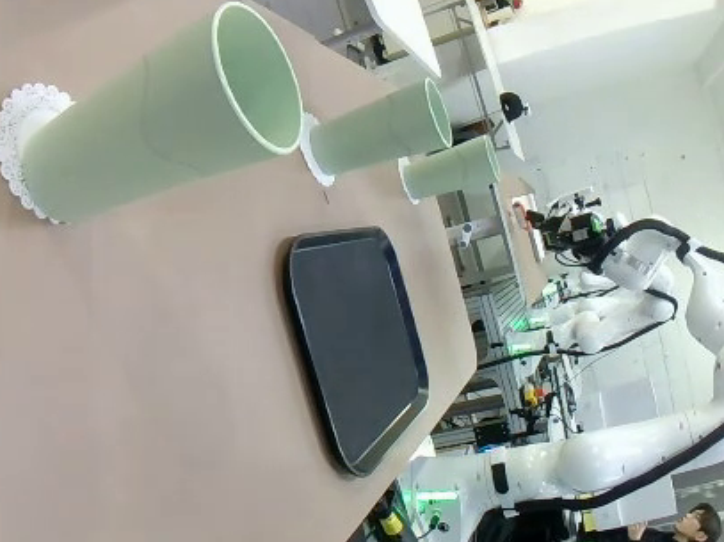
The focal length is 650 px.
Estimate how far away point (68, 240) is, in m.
0.365
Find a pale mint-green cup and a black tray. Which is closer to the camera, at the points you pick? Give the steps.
Pale mint-green cup: at (209, 105), depth: about 27.8 cm
Black tray: at (347, 295), depth: about 75.2 cm
Compare the depths: 27.8 < 75.2
Closer to the camera: pale mint-green cup
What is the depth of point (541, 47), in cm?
392.1
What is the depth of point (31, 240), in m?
0.335
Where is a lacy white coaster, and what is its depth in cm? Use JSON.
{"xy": [31, 105], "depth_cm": 34.3}
